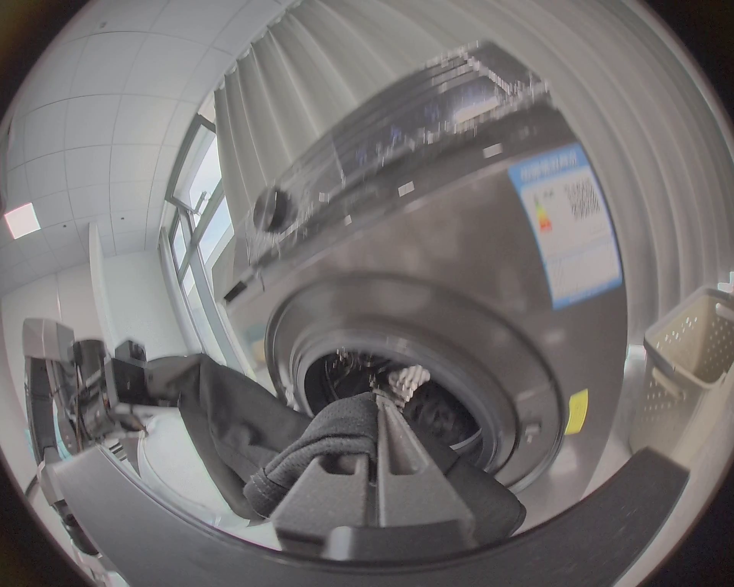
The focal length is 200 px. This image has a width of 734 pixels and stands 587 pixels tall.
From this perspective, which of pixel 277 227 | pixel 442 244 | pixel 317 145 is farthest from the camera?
pixel 277 227

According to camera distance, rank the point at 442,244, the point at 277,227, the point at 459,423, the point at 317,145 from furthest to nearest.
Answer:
the point at 459,423 > the point at 277,227 > the point at 317,145 > the point at 442,244

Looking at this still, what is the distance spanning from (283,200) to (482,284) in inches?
8.28

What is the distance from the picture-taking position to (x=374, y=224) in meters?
0.163

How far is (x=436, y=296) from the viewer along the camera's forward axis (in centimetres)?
15.9

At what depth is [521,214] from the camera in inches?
4.30

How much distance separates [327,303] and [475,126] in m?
0.213

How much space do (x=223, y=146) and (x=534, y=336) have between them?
1783 mm

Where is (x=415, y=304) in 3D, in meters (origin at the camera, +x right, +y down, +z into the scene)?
(0.042, 0.011, 0.172)

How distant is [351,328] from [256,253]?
0.163 metres

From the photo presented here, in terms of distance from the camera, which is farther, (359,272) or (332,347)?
(332,347)

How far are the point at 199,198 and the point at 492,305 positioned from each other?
2466mm

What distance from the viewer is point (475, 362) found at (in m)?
0.161

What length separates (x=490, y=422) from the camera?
0.160 meters

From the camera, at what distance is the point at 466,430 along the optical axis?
0.278m

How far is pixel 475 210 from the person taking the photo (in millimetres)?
124

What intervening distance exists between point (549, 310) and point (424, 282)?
101mm

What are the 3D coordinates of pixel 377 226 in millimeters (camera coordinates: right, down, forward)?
(8, -55, 162)

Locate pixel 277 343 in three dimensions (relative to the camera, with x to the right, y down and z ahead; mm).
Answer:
(-146, 83, 300)

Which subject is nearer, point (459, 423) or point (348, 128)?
point (348, 128)

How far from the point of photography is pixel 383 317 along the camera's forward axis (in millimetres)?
195

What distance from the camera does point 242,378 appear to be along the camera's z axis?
1.031 ft
